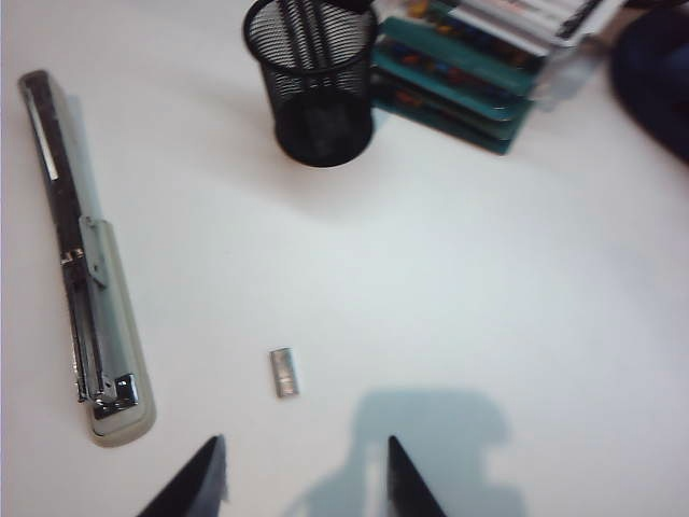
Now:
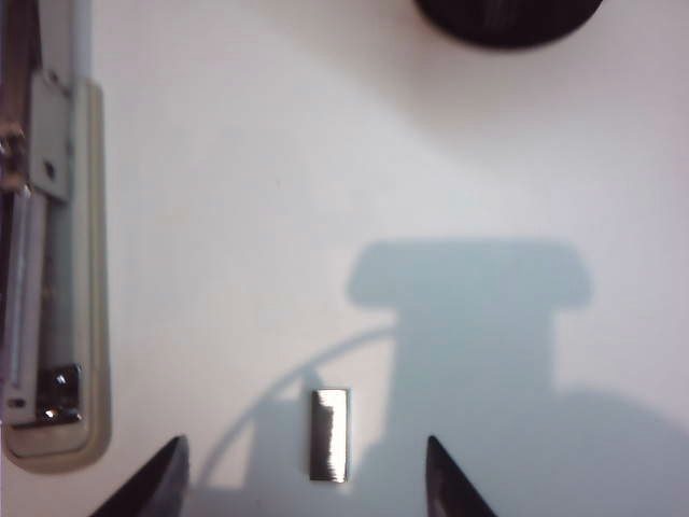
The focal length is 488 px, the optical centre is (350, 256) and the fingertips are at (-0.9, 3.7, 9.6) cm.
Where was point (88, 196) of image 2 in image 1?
[117, 281]
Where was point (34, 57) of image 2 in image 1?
[76, 210]
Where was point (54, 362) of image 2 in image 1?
[116, 375]
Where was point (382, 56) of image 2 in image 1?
[268, 177]
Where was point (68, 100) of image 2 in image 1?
[94, 231]
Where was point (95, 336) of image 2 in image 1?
[137, 356]
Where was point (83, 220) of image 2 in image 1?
[117, 295]
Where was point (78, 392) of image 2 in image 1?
[133, 388]
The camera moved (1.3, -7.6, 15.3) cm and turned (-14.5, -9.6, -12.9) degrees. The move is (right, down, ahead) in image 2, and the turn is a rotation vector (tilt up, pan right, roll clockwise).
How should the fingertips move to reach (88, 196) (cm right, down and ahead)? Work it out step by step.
Match in image 1: (117, 281)
Lens distortion: small
Corrected for the turn = (117, 281) rotated by (14.5, 9.6, 12.9) degrees = (219, 117)
Disparity in x = 219 − 88 = 131 px
Pixels from centre = 219 − 350 = -131 px
Depth = (focal length × move right − pixels from centre × move ahead) / disparity = (488 × 1.3 − (-131) × 15.3) / 131 = (634.4 − (-2004.3)) / 131 = 2638.7 / 131 = 20.1 cm
Right of the camera = (x − centre x) × depth / focal length = (88 − 350) × 20.1 / 488 = -10.8 cm
Down from the camera = (y − centre y) × depth / focal length = (196 − 256) × 20.1 / 488 = -2.5 cm
From the fingertips = (right, down, depth) − fingertips = (-10.8, -2.5, 20.1) − (-0.9, 3.7, 9.6) = (-9.9, -6.2, 10.5) cm
Between the fingers? no
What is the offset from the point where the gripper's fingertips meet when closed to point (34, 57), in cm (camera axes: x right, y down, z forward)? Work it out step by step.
Match in image 1: (76, 210)
Lens distortion: small
Corrected for the turn = (76, 210) rotated by (14.5, 9.6, 12.9) degrees = (190, 36)
Disparity in x = 190 − 34 = 156 px
Pixels from centre = 190 − 350 = -160 px
Depth = (focal length × move right − pixels from centre × move ahead) / disparity = (488 × 1.3 − (-160) × 15.3) / 156 = (634.4 − (-2448)) / 156 = 3082.4 / 156 = 19.8 cm
Right of the camera = (x − centre x) × depth / focal length = (34 − 350) × 19.8 / 488 = -12.8 cm
Down from the camera = (y − centre y) × depth / focal length = (57 − 256) × 19.8 / 488 = -8.1 cm
From the fingertips = (right, down, depth) − fingertips = (-12.8, -8.1, 19.8) − (-0.9, 3.7, 9.6) = (-11.9, -11.8, 10.2) cm
Between the fingers? no
